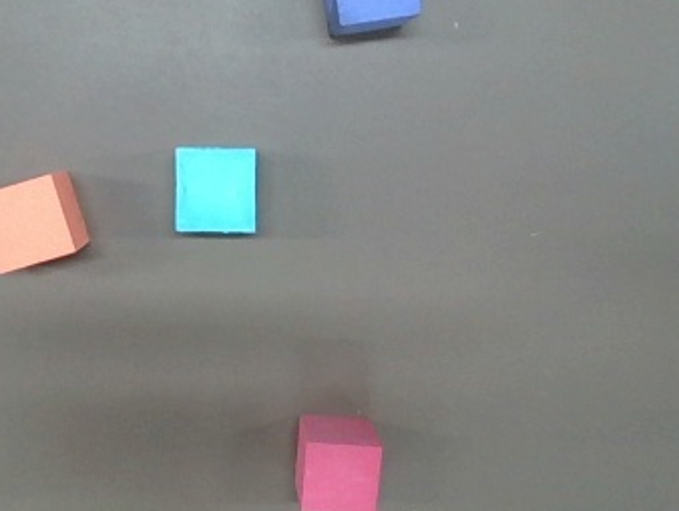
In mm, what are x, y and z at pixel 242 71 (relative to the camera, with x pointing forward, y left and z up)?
(604, 77, 144)

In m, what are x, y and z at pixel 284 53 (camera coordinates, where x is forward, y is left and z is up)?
(0.606, 0.044, 0.158)

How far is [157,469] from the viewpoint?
0.65m

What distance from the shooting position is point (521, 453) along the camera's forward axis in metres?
0.69

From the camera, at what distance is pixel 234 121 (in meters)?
0.61

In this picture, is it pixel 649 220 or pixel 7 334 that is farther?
pixel 649 220

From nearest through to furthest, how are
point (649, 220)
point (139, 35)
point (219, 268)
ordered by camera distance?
1. point (139, 35)
2. point (219, 268)
3. point (649, 220)

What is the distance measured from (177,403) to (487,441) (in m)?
0.26

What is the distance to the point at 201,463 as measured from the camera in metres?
0.65

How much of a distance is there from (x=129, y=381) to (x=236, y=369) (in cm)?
8.9

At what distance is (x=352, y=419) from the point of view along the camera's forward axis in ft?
2.16

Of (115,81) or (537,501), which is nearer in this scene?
(115,81)

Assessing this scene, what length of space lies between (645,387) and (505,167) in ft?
0.73

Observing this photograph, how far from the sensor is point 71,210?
572 mm

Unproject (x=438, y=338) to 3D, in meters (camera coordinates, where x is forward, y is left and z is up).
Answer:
(0.662, -0.079, -0.068)

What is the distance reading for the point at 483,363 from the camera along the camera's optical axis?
0.67 metres

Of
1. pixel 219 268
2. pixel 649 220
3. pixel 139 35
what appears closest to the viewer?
pixel 139 35

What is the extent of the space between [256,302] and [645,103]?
1.146ft

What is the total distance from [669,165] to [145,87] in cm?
42.5

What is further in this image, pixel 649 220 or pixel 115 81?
pixel 649 220

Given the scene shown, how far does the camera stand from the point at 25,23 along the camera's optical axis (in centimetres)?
57.3

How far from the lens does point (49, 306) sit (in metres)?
0.61

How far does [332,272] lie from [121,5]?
27.0 centimetres
